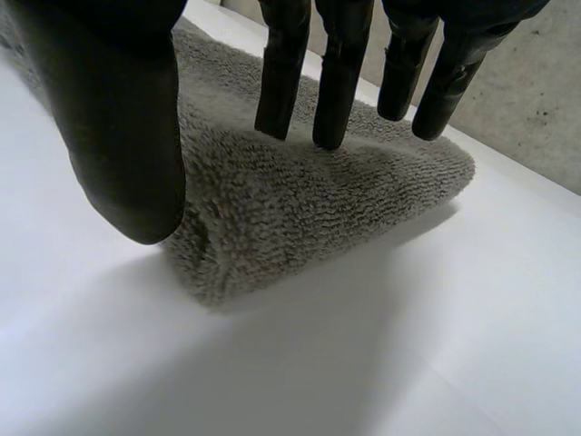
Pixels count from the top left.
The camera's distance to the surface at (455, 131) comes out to sixty centimetres.
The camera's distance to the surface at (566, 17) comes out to forty-nine centimetres.
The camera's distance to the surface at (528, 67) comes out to fifty-three centimetres.
